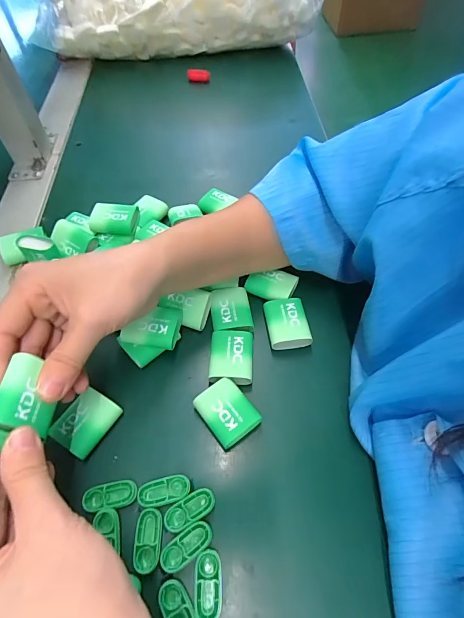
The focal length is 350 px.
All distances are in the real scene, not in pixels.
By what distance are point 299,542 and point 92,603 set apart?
0.143 m

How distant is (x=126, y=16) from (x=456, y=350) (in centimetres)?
64.5

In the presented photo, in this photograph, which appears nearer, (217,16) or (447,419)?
(447,419)

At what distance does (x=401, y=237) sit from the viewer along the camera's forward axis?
21.4 centimetres

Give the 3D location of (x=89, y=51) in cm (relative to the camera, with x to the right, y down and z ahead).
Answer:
(-23.1, -41.7, 57.3)

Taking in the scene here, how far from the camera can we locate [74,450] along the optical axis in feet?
0.799

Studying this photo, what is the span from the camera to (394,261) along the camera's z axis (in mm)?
220

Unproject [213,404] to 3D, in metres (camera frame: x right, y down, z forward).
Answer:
(-0.014, 0.070, 0.261)

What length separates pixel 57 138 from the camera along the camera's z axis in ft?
1.557

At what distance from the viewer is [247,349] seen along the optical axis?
0.287 metres

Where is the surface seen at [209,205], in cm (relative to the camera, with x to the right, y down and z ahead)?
(-2.4, -11.3, 38.4)

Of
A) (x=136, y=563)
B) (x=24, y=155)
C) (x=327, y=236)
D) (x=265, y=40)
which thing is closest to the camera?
(x=136, y=563)

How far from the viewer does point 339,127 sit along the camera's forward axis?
94.67 inches

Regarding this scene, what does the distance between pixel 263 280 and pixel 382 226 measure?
0.399ft

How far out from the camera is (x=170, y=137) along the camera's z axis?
477mm

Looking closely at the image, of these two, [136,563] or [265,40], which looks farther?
[265,40]

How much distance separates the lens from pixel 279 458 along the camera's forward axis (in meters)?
0.273

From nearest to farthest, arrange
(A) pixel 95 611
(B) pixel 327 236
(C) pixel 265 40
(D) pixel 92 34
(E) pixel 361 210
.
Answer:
(A) pixel 95 611 → (E) pixel 361 210 → (B) pixel 327 236 → (D) pixel 92 34 → (C) pixel 265 40

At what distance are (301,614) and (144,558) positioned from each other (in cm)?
9.9

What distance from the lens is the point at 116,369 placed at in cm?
29.6

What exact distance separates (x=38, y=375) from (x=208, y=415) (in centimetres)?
11.6

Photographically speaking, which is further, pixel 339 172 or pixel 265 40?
pixel 265 40

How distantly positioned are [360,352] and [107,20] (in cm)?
61.4
